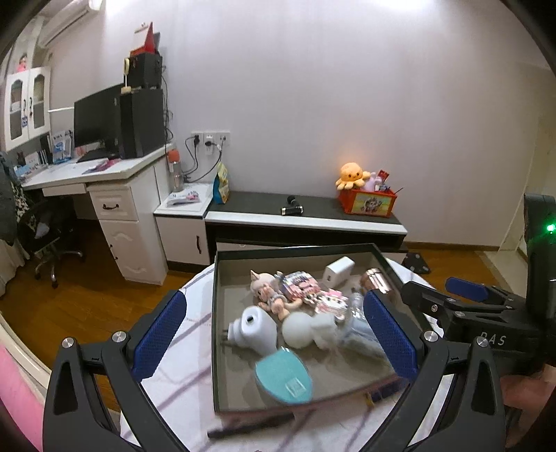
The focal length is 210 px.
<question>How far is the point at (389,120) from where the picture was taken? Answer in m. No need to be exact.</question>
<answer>Roughly 1.10 m</answer>
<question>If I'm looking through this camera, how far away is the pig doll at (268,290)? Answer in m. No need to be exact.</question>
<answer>Roughly 0.28 m</answer>
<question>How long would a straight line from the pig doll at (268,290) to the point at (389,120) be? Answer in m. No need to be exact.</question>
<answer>Roughly 1.37 m</answer>
